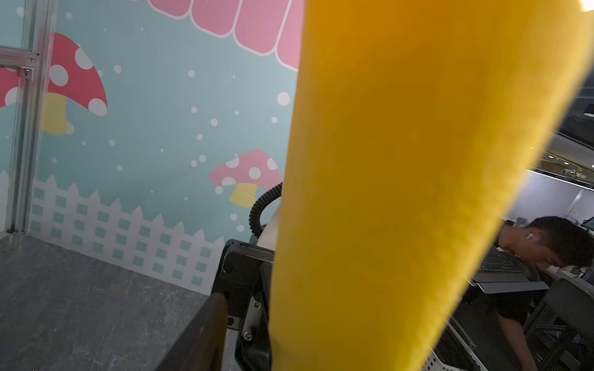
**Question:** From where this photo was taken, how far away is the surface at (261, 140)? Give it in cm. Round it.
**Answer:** 64 centimetres.

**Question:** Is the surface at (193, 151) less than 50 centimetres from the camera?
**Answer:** No.

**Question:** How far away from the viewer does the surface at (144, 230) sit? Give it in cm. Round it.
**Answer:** 70 centimetres.

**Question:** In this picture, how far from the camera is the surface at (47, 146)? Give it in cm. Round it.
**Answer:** 61 centimetres.

